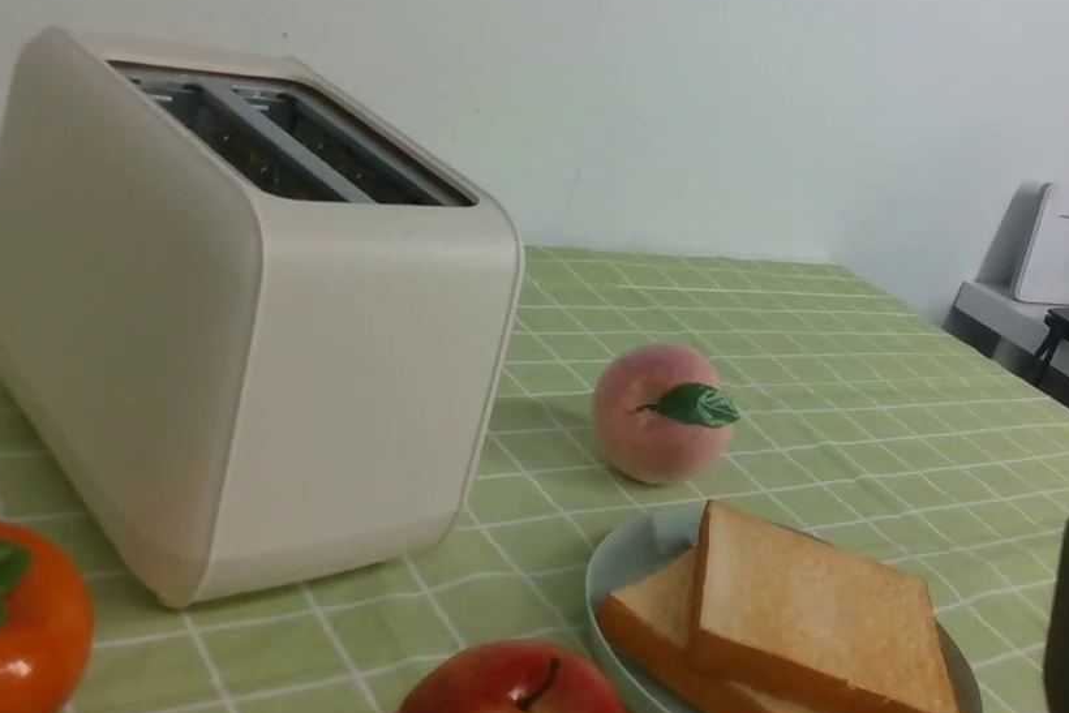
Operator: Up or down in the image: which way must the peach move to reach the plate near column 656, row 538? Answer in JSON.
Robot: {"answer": "down"}
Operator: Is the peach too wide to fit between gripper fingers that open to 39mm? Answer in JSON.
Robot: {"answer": true}
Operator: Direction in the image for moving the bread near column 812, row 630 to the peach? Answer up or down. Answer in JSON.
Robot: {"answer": "up"}
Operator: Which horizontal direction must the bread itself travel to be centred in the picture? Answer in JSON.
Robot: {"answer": "left"}
